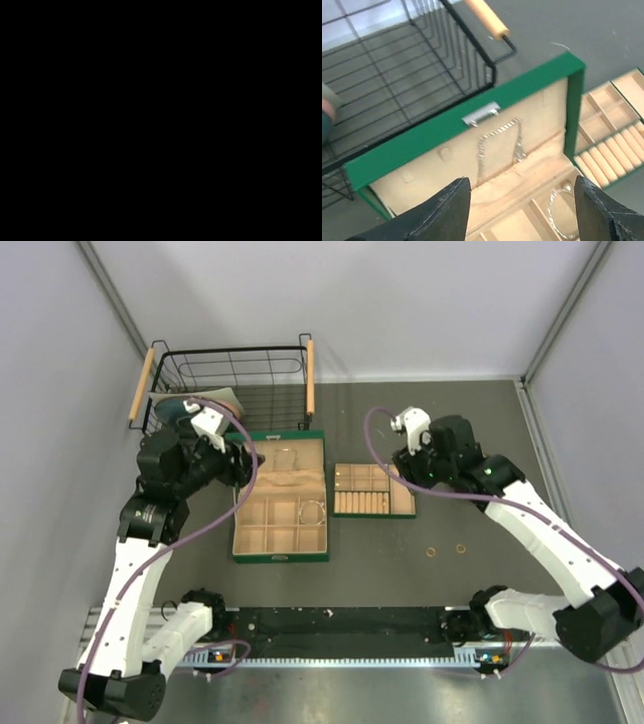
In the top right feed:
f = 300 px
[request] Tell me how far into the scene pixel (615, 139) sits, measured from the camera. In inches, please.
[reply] 18 in.
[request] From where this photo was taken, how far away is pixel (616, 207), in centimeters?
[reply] That's 10 cm.
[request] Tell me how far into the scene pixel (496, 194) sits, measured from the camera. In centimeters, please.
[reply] 37 cm.
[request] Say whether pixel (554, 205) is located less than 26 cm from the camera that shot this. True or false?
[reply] false
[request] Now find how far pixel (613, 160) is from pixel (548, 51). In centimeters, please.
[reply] I'd say 25 cm.
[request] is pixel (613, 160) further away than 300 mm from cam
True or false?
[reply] true
